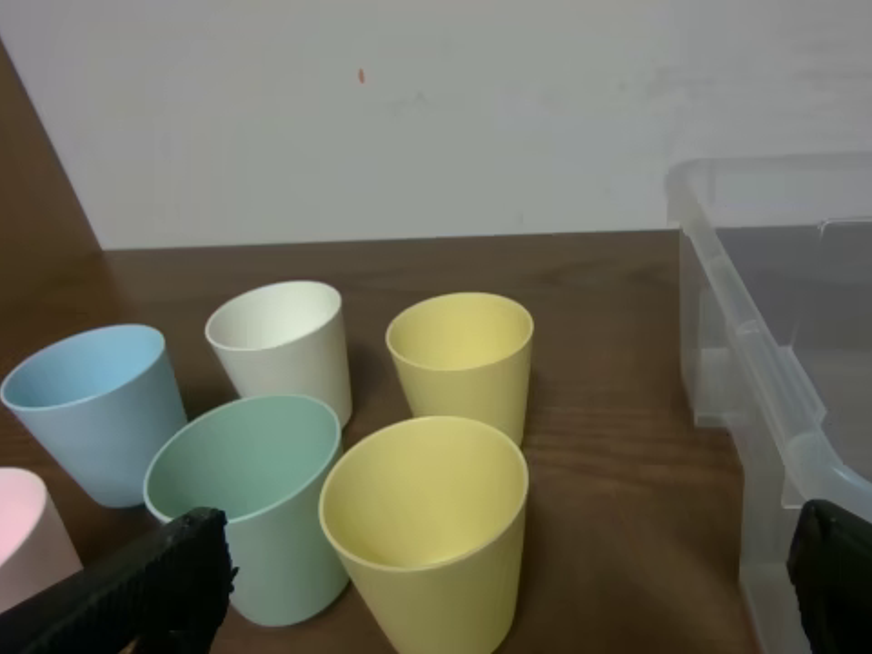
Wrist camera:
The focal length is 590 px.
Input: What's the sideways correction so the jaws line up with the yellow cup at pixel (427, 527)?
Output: left by 30 millimetres
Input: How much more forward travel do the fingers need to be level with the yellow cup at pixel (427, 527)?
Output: about 126 millimetres
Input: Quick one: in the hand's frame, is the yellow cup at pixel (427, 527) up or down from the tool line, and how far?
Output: down by 123 millimetres
